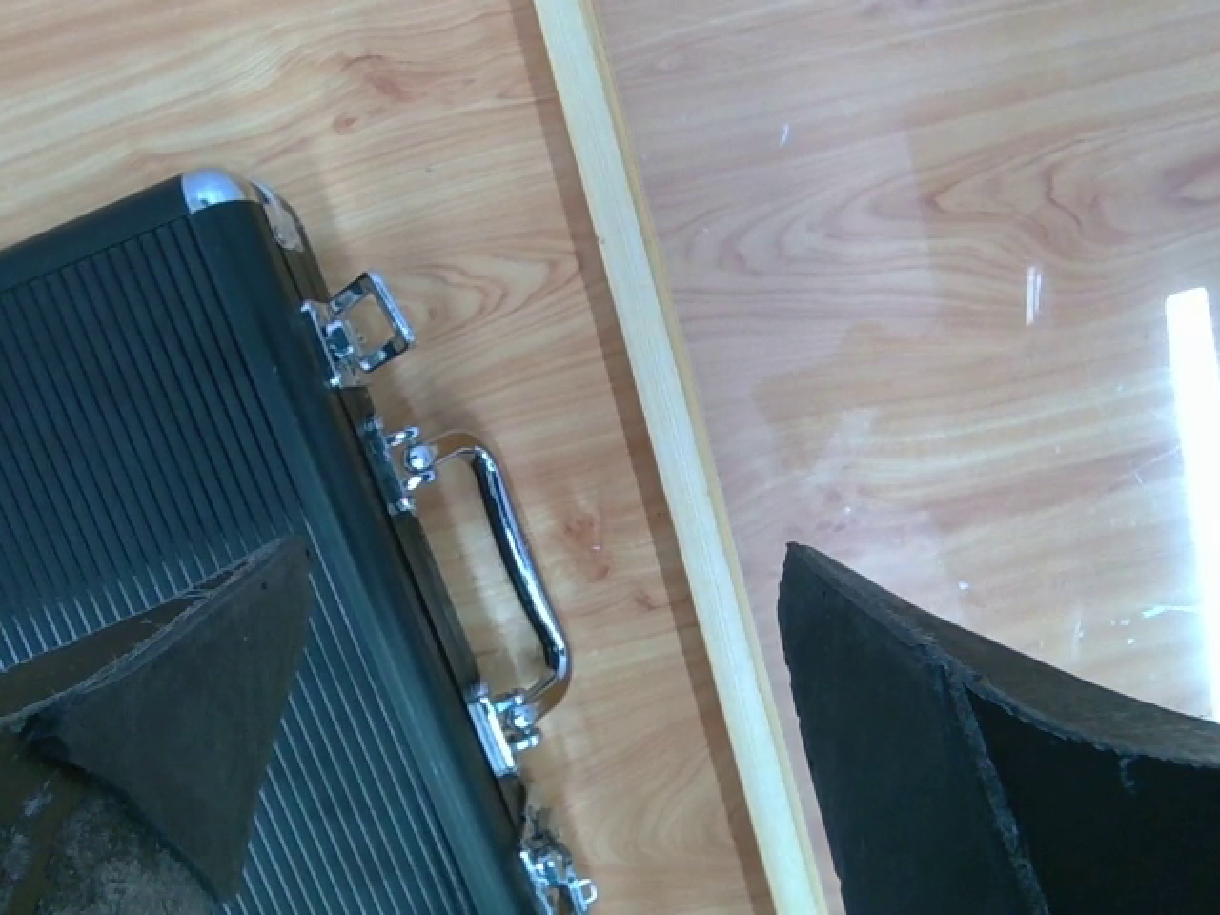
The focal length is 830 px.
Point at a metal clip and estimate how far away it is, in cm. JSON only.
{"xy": [357, 357], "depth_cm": 25.7}
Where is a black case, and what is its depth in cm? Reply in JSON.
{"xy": [37, 439], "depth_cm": 23.7}
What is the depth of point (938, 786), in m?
0.089
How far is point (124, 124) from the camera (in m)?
0.293
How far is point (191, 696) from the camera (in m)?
0.099
